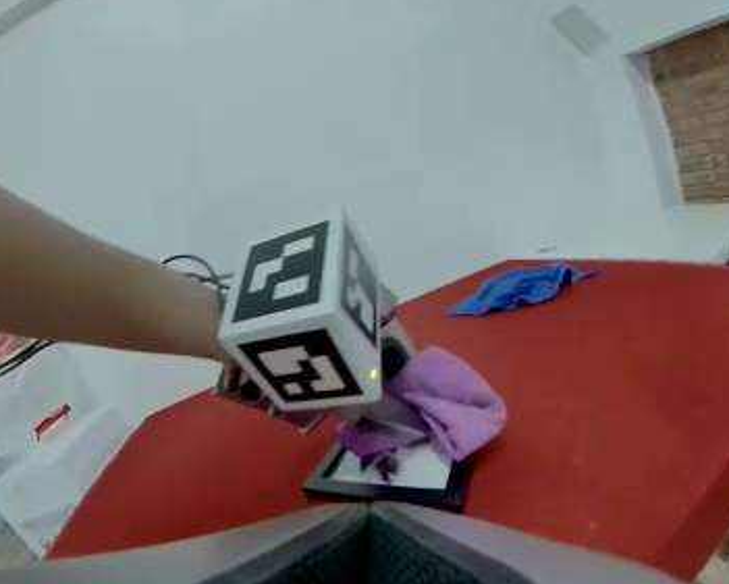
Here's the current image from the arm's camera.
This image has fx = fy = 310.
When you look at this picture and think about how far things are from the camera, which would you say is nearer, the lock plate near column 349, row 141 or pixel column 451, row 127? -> No lock plate in view, so I can't say.
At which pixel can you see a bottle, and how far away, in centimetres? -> I'd need a view that shows the bottle, and this one doesn't.
